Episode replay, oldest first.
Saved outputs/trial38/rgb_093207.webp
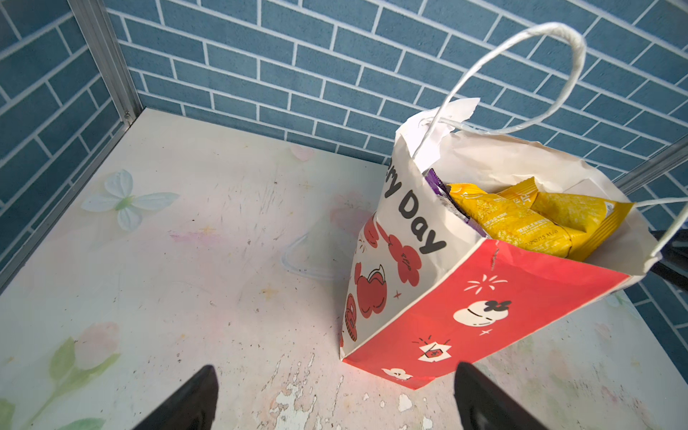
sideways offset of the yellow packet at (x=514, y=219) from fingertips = right: 16 centimetres
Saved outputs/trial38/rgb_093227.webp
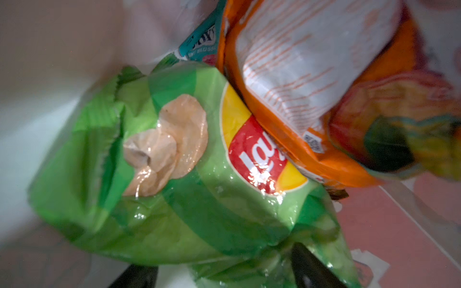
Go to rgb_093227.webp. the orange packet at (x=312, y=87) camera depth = 7 centimetres
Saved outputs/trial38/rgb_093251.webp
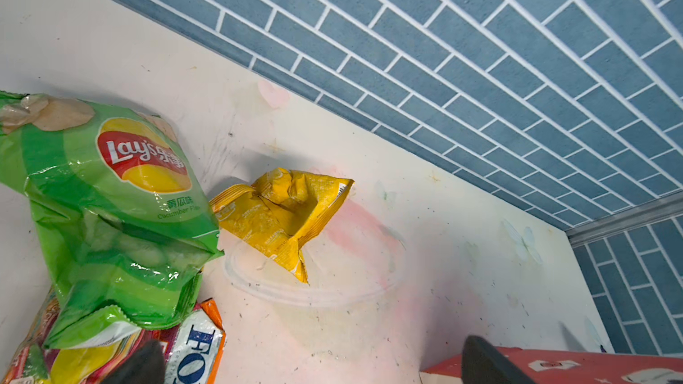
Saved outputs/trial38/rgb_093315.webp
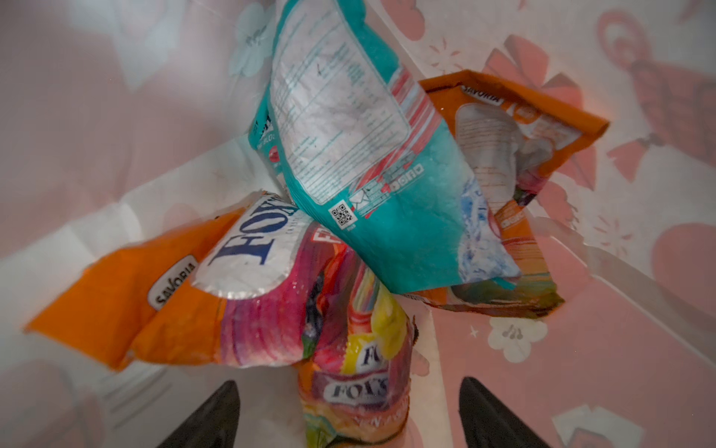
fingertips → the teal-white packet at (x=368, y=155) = 9 centimetres
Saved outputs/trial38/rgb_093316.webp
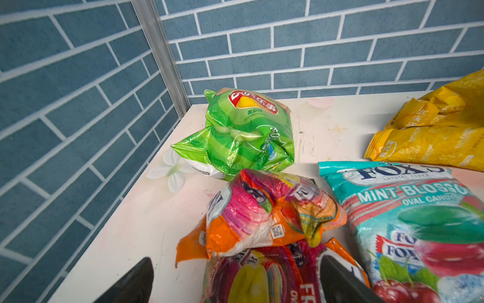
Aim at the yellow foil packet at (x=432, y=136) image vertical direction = up
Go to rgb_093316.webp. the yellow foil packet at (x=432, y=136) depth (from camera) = 19 centimetres
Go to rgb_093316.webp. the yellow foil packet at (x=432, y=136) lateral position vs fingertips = right: 22 centimetres
